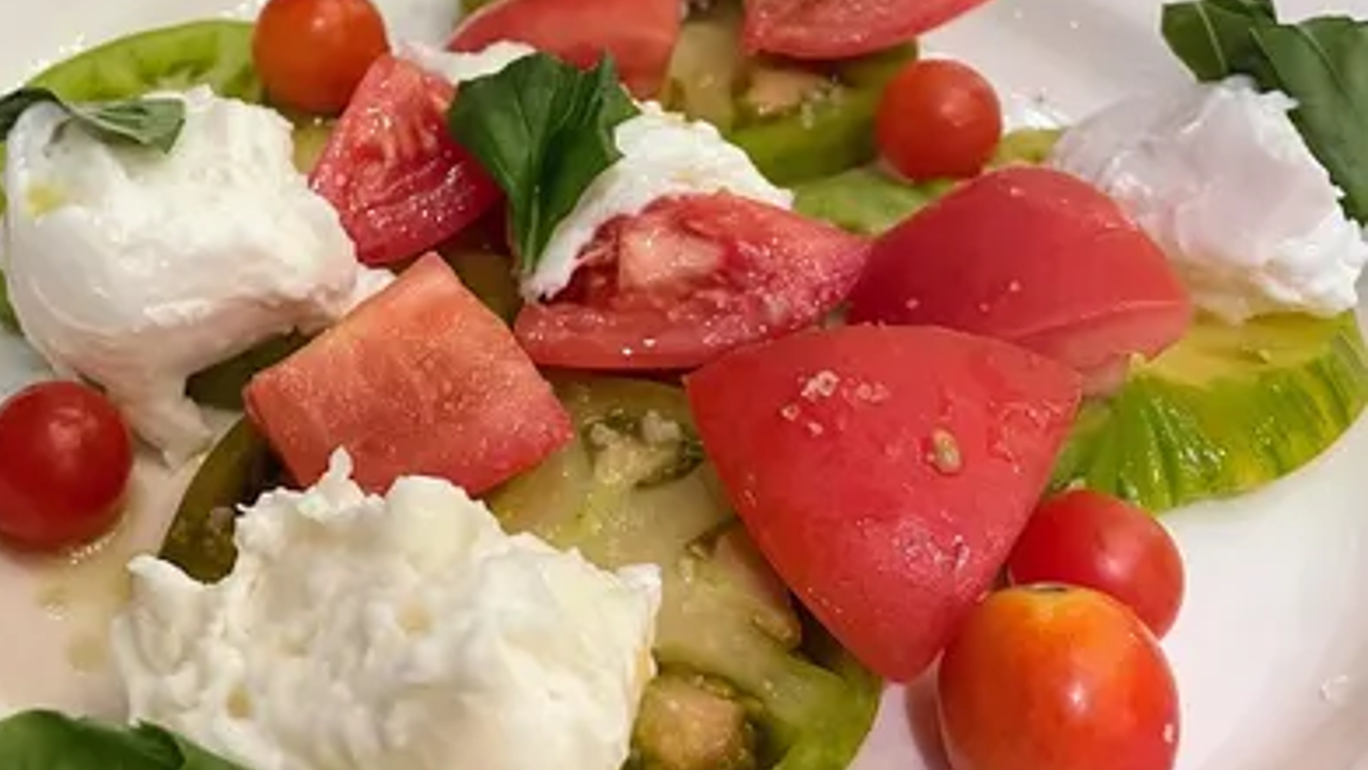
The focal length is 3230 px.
The distance from the sliced tomato at pixel (886,470) to the green heirloom tomato slice at pixel (704,649) is 3.4 cm.
The camera sees the sliced tomato at pixel (886,470) at a depth of 42.6 cm.
The picture puts the creamy mozzarella at pixel (404,673) at a depth of 36.7 cm.
A string stretched from the spot at (1065,264) to the creamy mozzarella at pixel (404,673) would measure 14.0 cm.
Relative to the camera, the green heirloom tomato slice at pixel (704,649) sits at a depth of 41.6 cm.
The camera is separated from the spot at (785,47) by 54.2 cm.
The spot at (201,232) has a depth from the camera of 44.9 cm.
